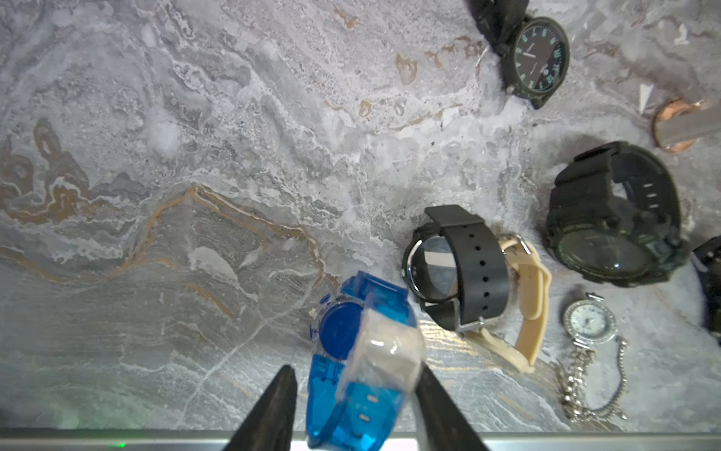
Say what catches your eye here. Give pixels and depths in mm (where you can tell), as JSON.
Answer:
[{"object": "beige-strapped watch", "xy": [533, 289], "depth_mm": 150}, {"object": "chunky black watch", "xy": [612, 219], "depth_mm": 124}, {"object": "blue watch", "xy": [338, 332]}, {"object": "silver chain watch", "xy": [589, 323]}, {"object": "black-strapped watch", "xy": [471, 269], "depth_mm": 105}]

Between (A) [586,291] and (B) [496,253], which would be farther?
(A) [586,291]

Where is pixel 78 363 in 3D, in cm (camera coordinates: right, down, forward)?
(-14.4, 6.5, 13.2)

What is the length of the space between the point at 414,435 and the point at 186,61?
24.0 centimetres

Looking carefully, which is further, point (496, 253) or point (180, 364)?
point (180, 364)

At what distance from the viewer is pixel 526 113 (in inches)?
6.29

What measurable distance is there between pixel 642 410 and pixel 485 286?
0.196 m

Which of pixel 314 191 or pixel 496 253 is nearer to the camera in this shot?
pixel 496 253

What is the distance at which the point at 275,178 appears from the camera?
0.464ft

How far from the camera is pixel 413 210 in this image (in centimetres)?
15.3

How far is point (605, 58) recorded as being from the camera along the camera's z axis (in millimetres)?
166

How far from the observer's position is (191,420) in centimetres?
14.0

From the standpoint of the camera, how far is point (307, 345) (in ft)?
0.483

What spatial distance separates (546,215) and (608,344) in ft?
0.321

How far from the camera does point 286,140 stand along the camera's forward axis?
0.463 ft

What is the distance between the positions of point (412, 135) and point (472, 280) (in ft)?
0.285

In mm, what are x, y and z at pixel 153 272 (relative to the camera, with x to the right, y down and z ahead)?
(-107, 21, 135)

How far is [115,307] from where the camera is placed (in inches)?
5.24
